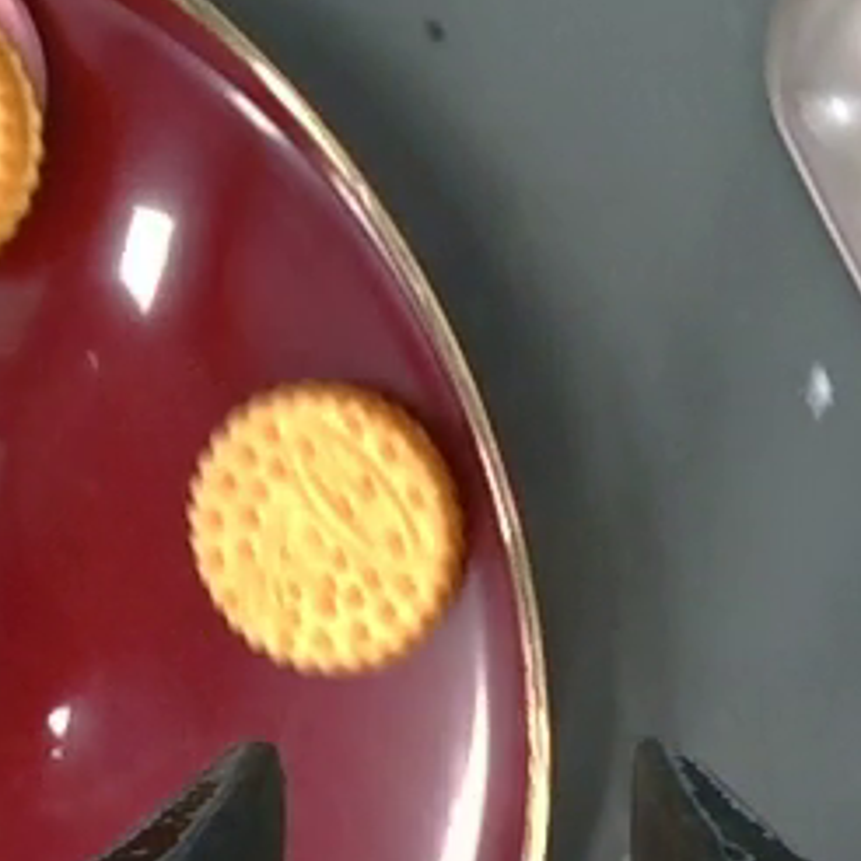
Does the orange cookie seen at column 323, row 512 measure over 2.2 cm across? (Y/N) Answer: Y.
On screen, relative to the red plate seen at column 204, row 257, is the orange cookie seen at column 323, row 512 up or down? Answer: Down.
